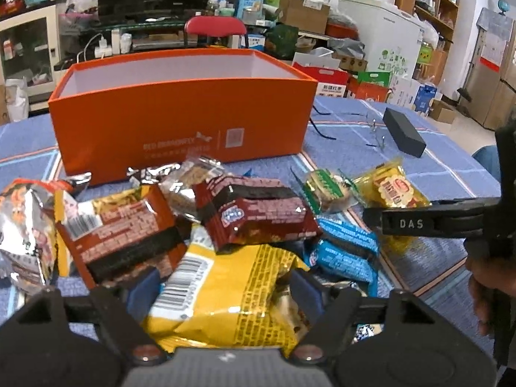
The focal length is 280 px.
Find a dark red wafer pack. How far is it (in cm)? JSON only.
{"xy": [239, 211], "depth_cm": 17.2}
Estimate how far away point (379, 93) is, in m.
1.537
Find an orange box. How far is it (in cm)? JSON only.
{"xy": [137, 110], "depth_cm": 23.5}
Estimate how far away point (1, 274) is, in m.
0.160
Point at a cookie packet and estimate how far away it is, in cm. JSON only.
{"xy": [116, 236], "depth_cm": 17.4}
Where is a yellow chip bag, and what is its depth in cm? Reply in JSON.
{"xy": [225, 301], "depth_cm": 12.8}
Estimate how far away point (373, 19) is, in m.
1.368
